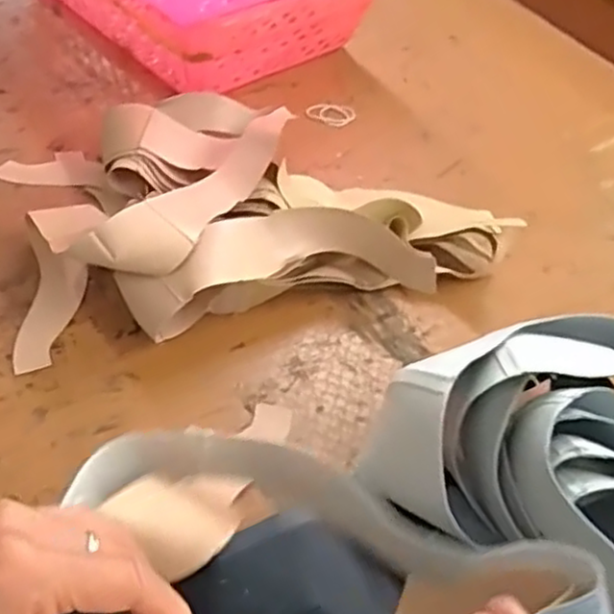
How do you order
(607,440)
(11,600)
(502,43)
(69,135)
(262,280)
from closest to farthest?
(11,600), (607,440), (262,280), (69,135), (502,43)

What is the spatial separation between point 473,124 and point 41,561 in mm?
689

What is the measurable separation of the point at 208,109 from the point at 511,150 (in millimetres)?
327

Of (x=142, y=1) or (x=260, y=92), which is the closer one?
(x=142, y=1)

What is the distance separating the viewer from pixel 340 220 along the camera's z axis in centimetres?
54.9

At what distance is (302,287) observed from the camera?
58.6 cm

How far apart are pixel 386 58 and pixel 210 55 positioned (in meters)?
0.258

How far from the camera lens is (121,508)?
0.325 m

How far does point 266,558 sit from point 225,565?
25 millimetres

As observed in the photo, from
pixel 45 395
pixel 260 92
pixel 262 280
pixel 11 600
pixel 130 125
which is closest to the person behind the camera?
pixel 11 600

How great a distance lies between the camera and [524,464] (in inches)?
16.50

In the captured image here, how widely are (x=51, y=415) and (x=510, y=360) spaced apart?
299mm

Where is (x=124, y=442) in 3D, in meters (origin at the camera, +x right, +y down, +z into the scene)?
(-0.095, 0.070, 0.355)

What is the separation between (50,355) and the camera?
494mm

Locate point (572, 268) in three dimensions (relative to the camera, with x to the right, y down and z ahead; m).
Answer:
(0.228, -0.036, 0.658)

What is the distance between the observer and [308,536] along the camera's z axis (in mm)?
435

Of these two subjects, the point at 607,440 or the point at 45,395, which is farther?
the point at 45,395

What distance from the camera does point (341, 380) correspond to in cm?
53.9

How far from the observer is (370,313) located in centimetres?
58.6

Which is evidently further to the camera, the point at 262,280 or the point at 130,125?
the point at 130,125

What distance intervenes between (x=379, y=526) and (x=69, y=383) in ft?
0.778

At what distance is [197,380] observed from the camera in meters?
0.509

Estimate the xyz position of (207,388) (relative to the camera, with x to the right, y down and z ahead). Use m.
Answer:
(-0.074, 0.059, 0.506)
